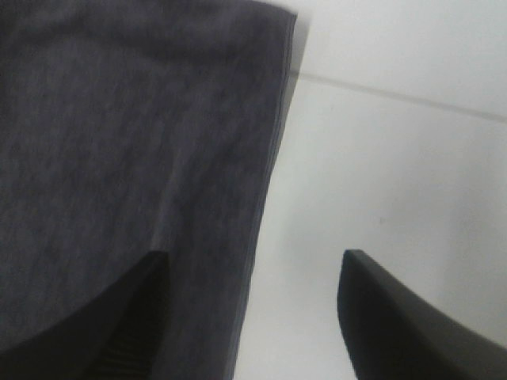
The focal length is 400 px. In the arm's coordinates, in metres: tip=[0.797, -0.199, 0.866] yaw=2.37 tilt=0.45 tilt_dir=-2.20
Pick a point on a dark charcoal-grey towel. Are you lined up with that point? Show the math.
Dark charcoal-grey towel: at (139, 106)
Where the gripper would land: (263, 241)
Gap right in the picture: about -0.086 m
Gap up in the picture: about 0.092 m
Picture right, in the arm's axes = (cos(yaw), sin(yaw)) = (cos(2.37), sin(2.37)) = (-0.717, 0.697)
Picture up, in the arm's axes = (-sin(yaw), cos(yaw)) = (-0.697, -0.717)
Move = gap right * picture right + gap up * picture up = -0.086 * (-0.717, 0.697) + 0.092 * (-0.697, -0.717) = (-0.002, -0.126) m
Target = tip + move = (0.797, -0.199) + (-0.002, -0.126) = (0.795, -0.325) m
Length of the move = sqrt((-0.002)^2 + (-0.126)^2) = 0.126 m
Lined up (within 0.02 m)? 0.126 >= 0.02, so no
